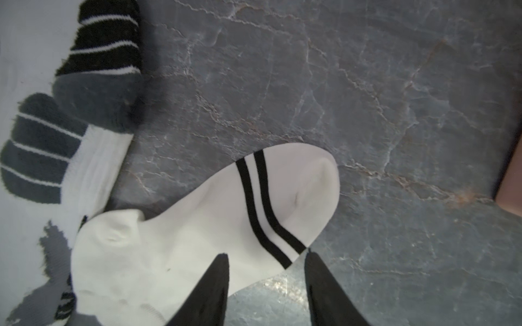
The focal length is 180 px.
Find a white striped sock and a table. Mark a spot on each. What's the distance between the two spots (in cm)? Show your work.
White striped sock: at (198, 220), depth ≈ 12.1 cm
Table: at (395, 113), depth ≈ 12.5 cm
Difference across the image ≈ 14.9 cm
Depth difference = 12.5 - 12.1 = 0.4 cm
Distance = √(difference across the image² + depth difference²) = √(14.9² + 0.4²) = 14.9 cm
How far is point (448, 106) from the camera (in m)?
0.13
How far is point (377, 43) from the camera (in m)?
0.12
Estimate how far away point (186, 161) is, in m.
0.12
